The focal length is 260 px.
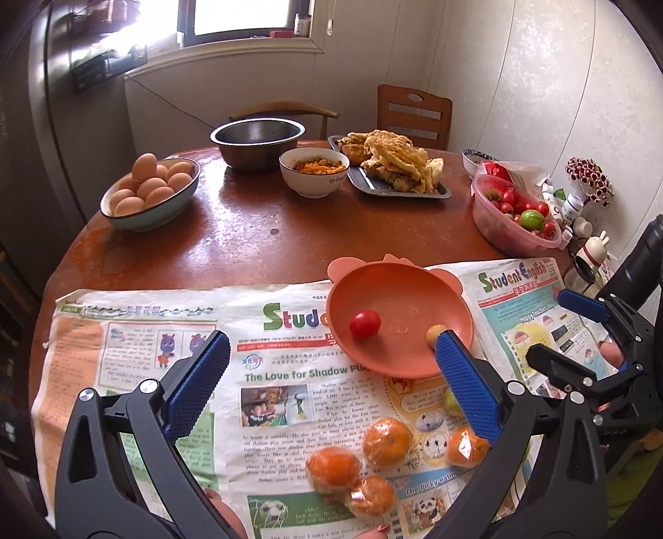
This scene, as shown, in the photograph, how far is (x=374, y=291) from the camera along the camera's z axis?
279 millimetres

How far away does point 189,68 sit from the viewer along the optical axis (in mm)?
718

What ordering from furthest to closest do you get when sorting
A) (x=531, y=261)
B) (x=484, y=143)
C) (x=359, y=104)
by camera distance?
(x=359, y=104) > (x=484, y=143) > (x=531, y=261)

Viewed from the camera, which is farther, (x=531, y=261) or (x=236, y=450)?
(x=531, y=261)

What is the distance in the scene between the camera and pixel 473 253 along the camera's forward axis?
0.362 meters

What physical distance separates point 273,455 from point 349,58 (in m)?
1.371

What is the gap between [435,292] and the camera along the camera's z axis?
0.279 meters

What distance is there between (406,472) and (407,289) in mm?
198

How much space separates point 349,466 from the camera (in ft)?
0.445

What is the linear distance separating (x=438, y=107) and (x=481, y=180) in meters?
0.865

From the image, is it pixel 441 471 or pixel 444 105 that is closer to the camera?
pixel 441 471

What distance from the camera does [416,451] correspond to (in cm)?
17.0

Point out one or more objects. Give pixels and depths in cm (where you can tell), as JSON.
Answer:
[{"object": "steel bowl", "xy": [257, 143]}, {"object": "white food bowl", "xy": [314, 171]}, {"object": "salmon-pink plate", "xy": [414, 290], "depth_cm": 28.5}, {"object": "cherry tomato", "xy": [365, 324], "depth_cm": 22.9}]

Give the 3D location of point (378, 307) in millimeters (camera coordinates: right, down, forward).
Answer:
(51, 45, 271)

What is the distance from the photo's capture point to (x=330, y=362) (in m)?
0.225

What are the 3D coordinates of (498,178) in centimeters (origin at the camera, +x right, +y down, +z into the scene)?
(35.2, -18.2, 43.3)

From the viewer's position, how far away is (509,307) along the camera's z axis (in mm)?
293

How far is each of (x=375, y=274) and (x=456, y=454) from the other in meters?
0.205
